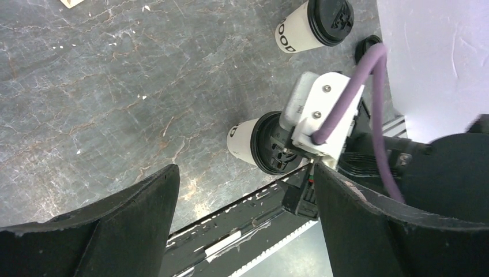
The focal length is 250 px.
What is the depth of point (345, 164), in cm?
21.3
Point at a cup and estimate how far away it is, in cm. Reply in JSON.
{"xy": [316, 27], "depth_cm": 38.1}
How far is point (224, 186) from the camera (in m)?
0.428
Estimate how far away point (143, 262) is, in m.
0.098
